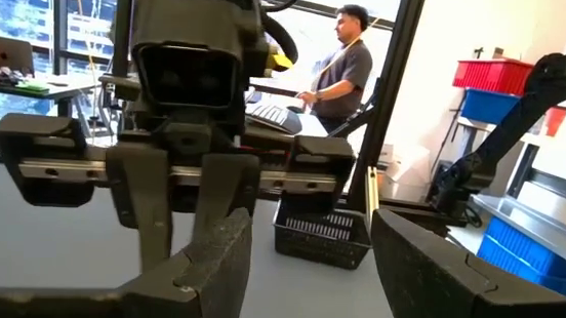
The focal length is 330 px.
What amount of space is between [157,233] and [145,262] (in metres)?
0.01

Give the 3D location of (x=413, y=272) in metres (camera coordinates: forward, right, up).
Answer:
(0.077, 0.030, -0.026)

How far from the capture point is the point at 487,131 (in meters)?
2.42

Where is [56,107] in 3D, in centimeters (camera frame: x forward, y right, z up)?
(199.0, -139.0, 31.9)

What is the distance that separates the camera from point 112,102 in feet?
3.59

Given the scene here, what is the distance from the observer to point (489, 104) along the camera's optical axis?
231.9 cm

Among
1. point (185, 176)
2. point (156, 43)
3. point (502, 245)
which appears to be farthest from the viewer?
point (502, 245)

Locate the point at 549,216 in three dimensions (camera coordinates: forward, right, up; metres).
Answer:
(2.432, 1.929, -0.421)

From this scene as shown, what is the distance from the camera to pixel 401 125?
3.32m

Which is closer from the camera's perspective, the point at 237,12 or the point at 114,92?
the point at 237,12

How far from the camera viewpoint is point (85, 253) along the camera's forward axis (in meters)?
0.42

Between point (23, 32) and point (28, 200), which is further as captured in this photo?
point (23, 32)

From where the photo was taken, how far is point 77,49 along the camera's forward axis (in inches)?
115.58

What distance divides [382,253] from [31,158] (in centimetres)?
17.3

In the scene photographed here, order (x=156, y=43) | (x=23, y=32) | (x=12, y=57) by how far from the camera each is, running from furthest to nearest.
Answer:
(x=23, y=32)
(x=12, y=57)
(x=156, y=43)

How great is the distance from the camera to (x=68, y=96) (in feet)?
6.43

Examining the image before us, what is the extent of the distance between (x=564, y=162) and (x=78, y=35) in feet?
13.13

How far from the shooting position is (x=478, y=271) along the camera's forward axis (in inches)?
2.50

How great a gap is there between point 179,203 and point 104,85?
1.05 meters

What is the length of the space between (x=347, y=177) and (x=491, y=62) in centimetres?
263.5

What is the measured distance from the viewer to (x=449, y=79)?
313.7 centimetres

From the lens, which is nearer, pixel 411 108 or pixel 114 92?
pixel 114 92

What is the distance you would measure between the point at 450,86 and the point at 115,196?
11.448ft
